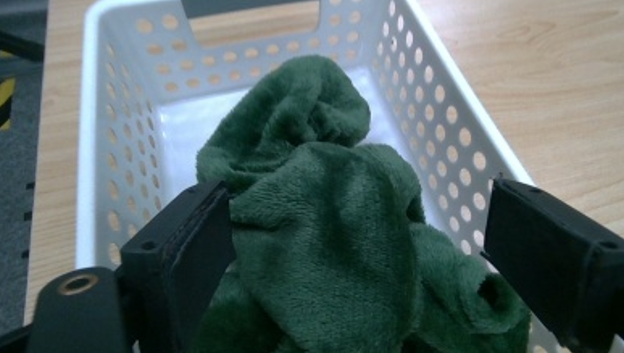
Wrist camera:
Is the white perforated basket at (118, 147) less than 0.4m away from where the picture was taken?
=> Yep.
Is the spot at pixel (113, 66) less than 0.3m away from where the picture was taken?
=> Yep.
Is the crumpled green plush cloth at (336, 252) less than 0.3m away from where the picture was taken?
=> Yep.
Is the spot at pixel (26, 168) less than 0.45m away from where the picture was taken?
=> Nope.
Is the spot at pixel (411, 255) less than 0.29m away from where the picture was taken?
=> Yep.
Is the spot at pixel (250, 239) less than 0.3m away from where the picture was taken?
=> Yep.
